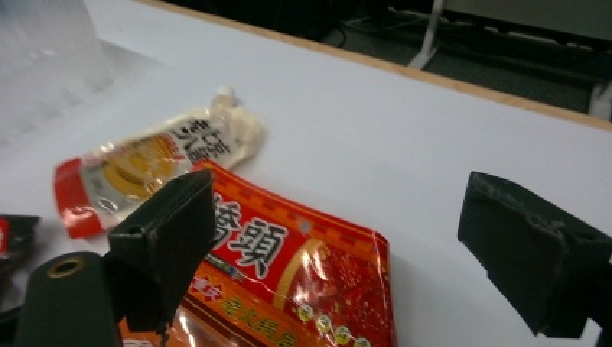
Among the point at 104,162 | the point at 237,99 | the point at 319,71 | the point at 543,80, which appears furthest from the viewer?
the point at 543,80

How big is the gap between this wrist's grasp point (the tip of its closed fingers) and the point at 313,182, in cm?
13.6

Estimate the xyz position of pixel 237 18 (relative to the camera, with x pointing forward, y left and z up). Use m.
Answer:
(1.494, 0.324, 0.739)

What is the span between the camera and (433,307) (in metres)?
0.183

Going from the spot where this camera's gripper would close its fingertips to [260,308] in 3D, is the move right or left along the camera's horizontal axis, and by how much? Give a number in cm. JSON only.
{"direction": "left", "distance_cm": 3.3}

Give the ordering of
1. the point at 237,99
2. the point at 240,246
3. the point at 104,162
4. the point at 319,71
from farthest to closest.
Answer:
1. the point at 319,71
2. the point at 237,99
3. the point at 104,162
4. the point at 240,246

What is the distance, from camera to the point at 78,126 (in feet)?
0.997

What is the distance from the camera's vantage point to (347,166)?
0.260 m

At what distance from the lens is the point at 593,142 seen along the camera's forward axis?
269 mm

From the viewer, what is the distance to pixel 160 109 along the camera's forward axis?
1.050ft

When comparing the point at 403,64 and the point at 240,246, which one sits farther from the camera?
the point at 403,64

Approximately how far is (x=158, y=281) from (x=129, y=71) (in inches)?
15.14

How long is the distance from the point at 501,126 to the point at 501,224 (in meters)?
0.258

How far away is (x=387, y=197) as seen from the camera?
237mm

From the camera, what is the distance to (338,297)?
0.166m

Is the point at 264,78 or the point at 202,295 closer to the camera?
the point at 202,295

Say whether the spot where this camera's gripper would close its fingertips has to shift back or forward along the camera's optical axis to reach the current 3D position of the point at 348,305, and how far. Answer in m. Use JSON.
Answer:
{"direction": "forward", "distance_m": 0.049}

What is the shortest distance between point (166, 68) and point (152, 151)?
0.553ft

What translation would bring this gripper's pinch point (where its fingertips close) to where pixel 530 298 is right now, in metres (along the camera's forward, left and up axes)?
(-0.044, -0.040, -0.021)

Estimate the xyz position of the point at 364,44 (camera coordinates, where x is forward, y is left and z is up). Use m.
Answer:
(1.700, -0.321, 0.698)

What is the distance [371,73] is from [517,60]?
5.335ft

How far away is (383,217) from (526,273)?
0.158 metres

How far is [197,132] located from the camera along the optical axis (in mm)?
273

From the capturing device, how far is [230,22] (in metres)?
0.476

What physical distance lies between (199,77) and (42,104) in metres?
0.152

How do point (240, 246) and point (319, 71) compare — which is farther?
point (319, 71)

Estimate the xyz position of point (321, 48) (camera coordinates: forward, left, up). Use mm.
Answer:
(437, -22, 173)
